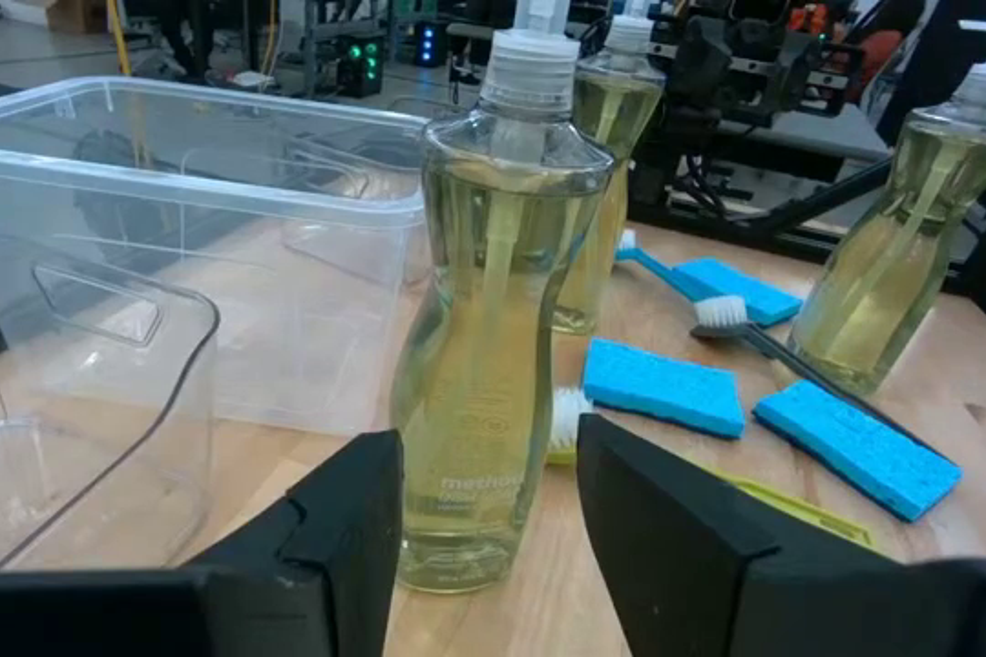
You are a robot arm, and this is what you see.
closer to camera: the bottle at [515, 172] or the light-blue sponge at [649, 384]?
Answer: the bottle
Work out how long the light-blue sponge at [649, 384] is.
Answer: approximately 10.2 centimetres
what is distance between the bottle at [515, 172] and the light-blue sponge at [649, 384]
Answer: approximately 26.9 centimetres
